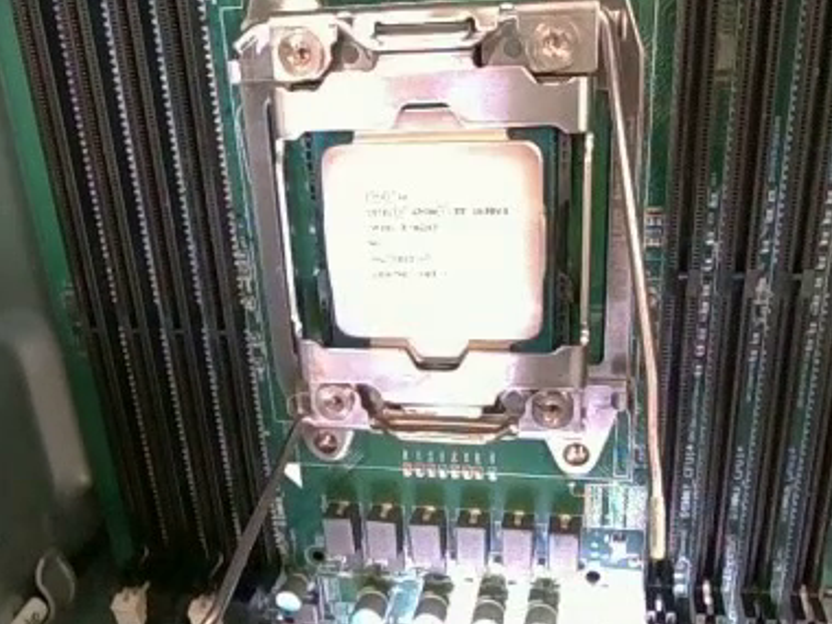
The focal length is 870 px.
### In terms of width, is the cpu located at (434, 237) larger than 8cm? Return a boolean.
false

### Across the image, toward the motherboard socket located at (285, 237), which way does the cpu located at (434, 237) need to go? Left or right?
left

